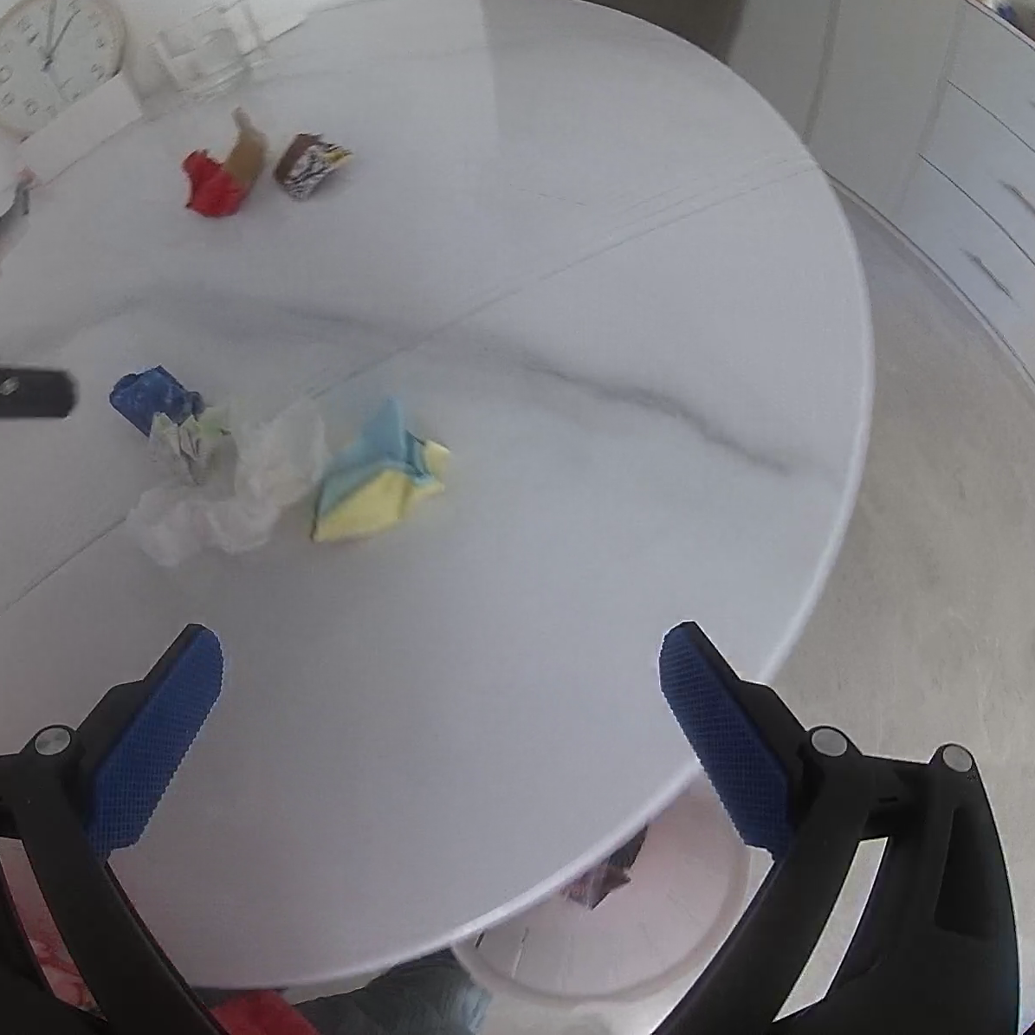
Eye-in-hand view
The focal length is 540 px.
- If the camera fired its flash, would the brown patterned wrapper at (312, 161) catch more of that light than the blue-and-yellow wrapper at (379, 477)?
= no
- If the image is split into two equal columns numbered 0 and 1 from the right, which holds the crumpled blue wrapper at (150, 395), column 1 or column 0?
= column 1
